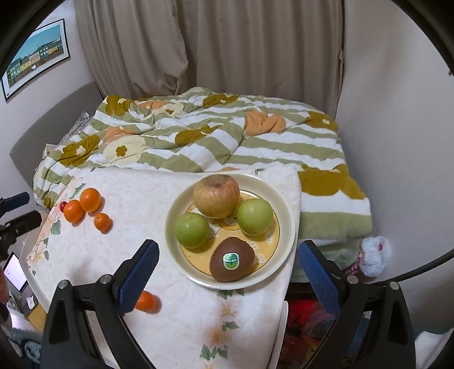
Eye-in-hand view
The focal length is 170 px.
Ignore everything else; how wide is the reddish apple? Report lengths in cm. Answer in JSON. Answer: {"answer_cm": 7.1}
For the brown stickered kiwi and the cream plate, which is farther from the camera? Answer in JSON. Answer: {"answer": "cream plate"}
